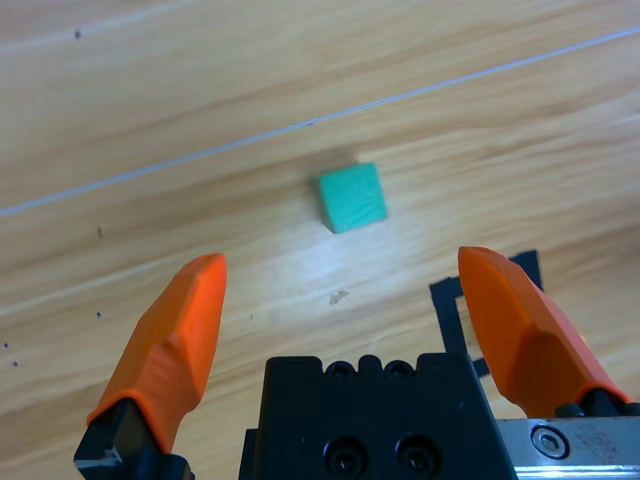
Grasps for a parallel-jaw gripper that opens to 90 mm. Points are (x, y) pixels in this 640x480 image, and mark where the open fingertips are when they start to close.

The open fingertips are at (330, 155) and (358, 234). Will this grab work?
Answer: Yes

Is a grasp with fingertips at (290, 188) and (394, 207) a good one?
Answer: Yes

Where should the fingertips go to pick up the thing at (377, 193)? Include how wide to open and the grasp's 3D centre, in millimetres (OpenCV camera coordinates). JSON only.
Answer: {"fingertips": [[304, 208], [383, 184]], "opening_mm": 64, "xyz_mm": [19, -36, 299]}

